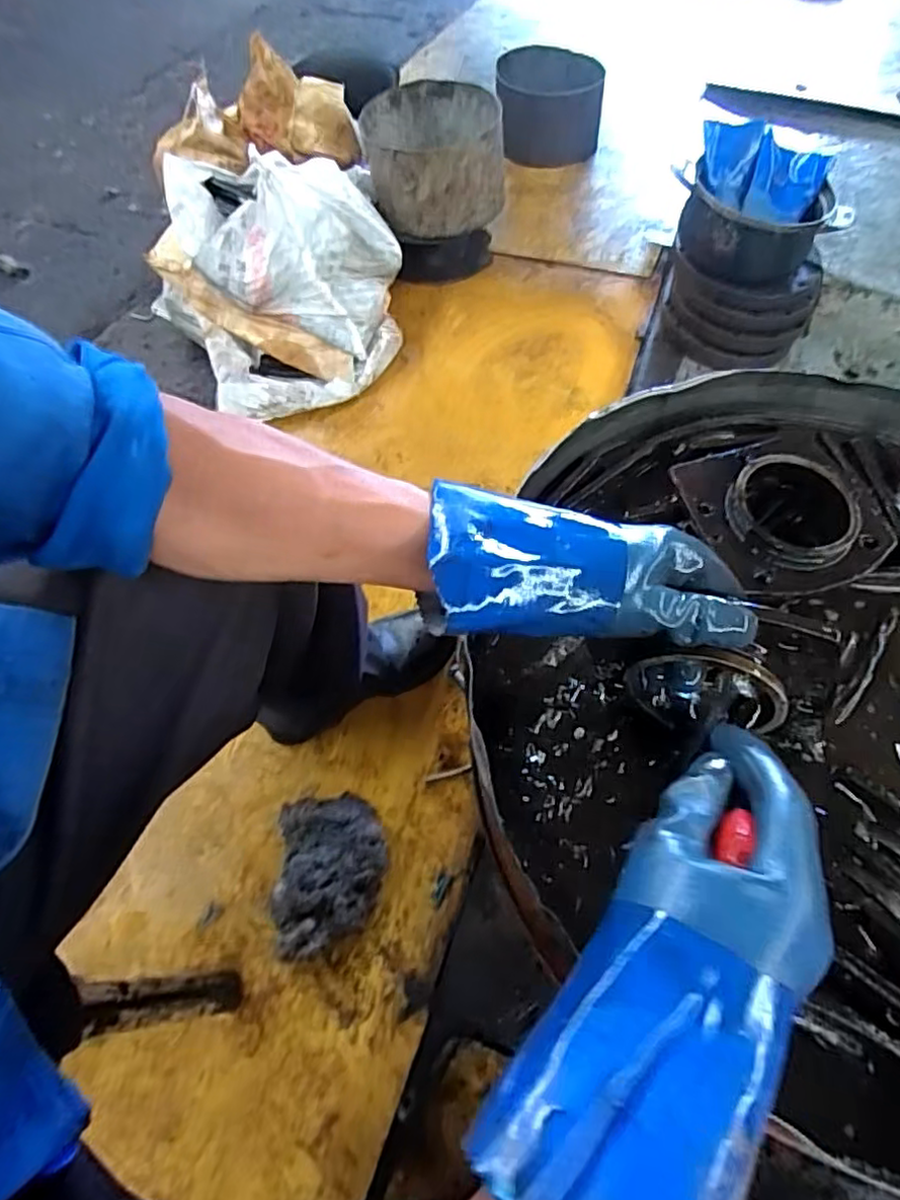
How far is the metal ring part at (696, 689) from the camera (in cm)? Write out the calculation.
Edges: (624, 689), (787, 697)
True size ≈ 10.8 cm
Size in the image = √((787 − 624)² + (697 − 689)²) = 163 px
Focal length ≈ 650 px
Distance = focal length × true size / size in the image = 650 × 10.8 / 163 = 43.1 cm
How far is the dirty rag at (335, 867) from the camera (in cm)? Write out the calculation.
Edges: (338, 796), (319, 958)
True size ≈ 19.0 cm
Size in the image = √((338 − 319)² + (958 − 796)²) = 163 px
Distance = focal length × true size / size in the image = 650 × 19.0 / 163 = 75.8 cm
